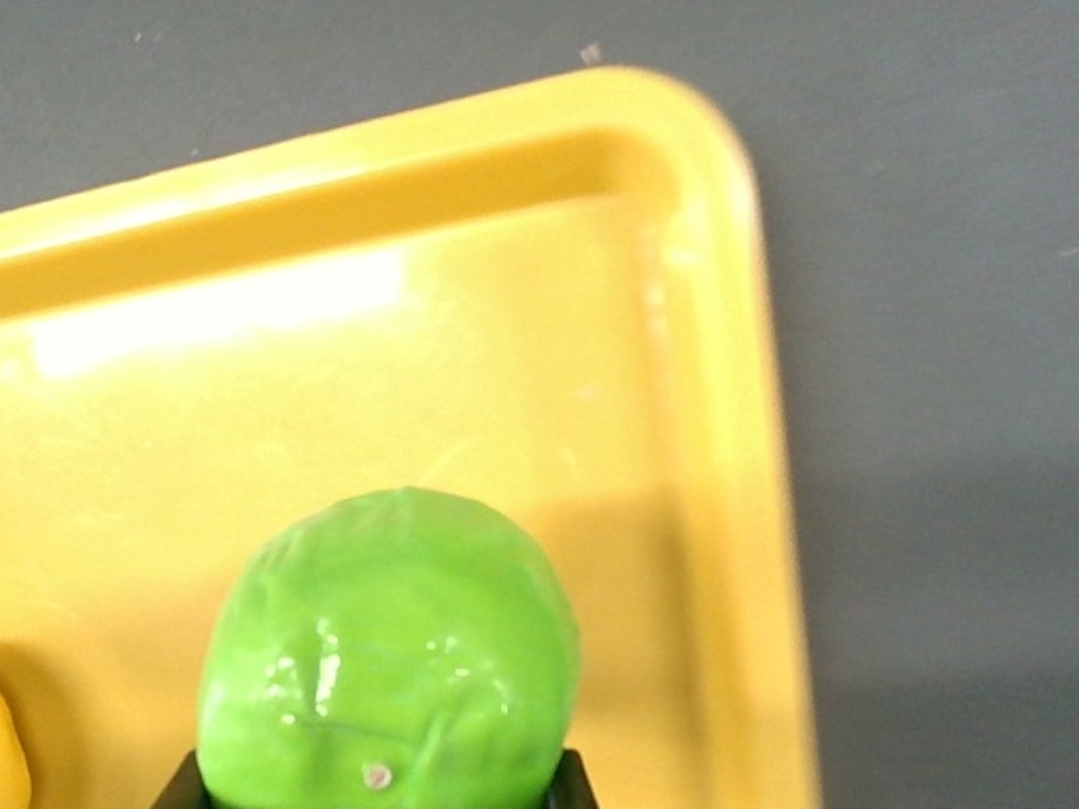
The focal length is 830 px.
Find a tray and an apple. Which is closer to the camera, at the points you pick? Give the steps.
Tray: at (268, 340), depth ≈ 25.3 cm
Apple: at (389, 697), depth ≈ 12.2 cm
Comparison: 12.2 < 25.3
Closer to the camera: apple
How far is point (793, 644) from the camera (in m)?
0.210
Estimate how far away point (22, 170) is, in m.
0.262
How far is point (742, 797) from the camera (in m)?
0.228
